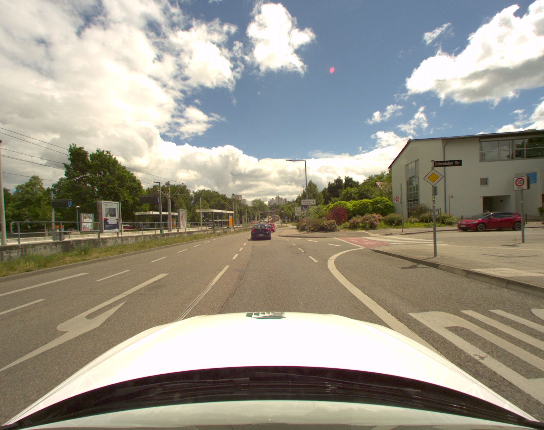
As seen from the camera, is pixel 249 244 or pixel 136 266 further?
pixel 249 244

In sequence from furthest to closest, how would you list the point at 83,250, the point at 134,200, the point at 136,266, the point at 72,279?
the point at 134,200
the point at 83,250
the point at 136,266
the point at 72,279

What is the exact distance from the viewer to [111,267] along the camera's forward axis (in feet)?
27.6

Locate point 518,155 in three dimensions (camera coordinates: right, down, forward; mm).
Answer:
(30812, -7340, 31399)

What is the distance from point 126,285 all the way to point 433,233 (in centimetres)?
2177

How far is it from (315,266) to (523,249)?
7.63 metres

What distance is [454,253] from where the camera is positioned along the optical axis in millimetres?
8736

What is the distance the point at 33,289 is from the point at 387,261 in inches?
406

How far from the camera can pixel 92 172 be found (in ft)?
122

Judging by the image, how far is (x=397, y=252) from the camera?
9.96 meters

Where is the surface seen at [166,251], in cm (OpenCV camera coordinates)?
(-595, 202, 1304)

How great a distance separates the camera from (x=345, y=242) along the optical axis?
15.9m

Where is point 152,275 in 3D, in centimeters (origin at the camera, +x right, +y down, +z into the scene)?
(-358, 180, 692)

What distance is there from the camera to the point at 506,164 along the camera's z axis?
31.3 meters

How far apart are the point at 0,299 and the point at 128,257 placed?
238 inches

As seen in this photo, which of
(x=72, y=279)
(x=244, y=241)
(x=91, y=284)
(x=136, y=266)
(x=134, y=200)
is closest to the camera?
(x=91, y=284)

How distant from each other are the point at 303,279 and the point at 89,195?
127 feet

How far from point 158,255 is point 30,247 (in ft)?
16.1

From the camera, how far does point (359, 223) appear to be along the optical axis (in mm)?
26183

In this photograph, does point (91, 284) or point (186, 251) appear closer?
point (91, 284)

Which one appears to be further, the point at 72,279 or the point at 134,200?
the point at 134,200

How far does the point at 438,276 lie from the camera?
6.07 meters

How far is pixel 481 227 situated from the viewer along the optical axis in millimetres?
19781
